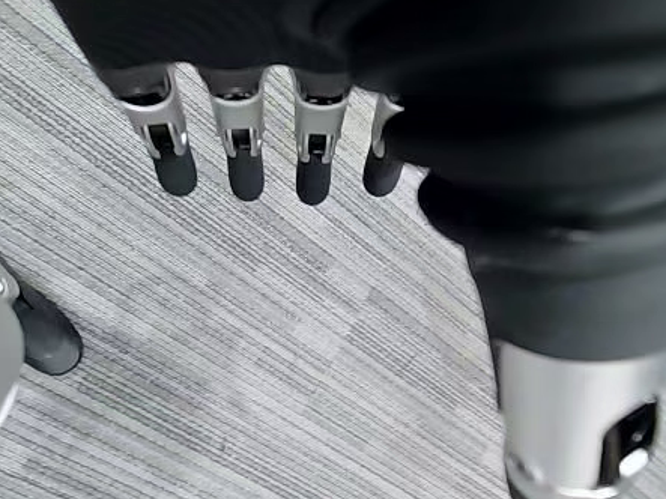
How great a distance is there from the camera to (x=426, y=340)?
2.540 ft

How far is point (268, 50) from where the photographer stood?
8.1 centimetres

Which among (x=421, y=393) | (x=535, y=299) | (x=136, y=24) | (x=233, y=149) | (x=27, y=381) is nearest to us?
(x=535, y=299)

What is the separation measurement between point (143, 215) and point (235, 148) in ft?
1.545

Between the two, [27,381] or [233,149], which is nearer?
[233,149]

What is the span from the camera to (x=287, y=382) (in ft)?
2.204

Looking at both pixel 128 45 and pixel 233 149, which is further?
pixel 233 149

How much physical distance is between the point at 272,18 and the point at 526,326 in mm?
57

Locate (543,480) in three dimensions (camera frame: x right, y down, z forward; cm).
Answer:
(3.6, 3.9, 7.7)

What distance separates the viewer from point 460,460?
2.592 feet

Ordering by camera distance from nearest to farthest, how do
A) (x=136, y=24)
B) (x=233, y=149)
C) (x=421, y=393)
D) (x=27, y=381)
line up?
(x=136, y=24) < (x=233, y=149) < (x=27, y=381) < (x=421, y=393)

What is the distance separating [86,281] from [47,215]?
90 mm

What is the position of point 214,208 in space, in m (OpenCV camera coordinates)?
(-0.164, -0.056, 0.645)

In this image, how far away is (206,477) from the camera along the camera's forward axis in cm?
61.5

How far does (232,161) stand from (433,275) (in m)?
0.638

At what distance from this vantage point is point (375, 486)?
2.358 ft

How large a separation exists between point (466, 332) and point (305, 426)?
1.072 ft

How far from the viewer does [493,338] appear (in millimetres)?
74

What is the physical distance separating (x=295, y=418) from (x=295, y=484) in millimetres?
100

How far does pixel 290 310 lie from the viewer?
26.80 inches

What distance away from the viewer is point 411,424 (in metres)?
0.754

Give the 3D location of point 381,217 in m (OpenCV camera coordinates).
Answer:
(0.075, -0.050, 0.752)

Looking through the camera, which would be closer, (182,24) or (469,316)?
(182,24)
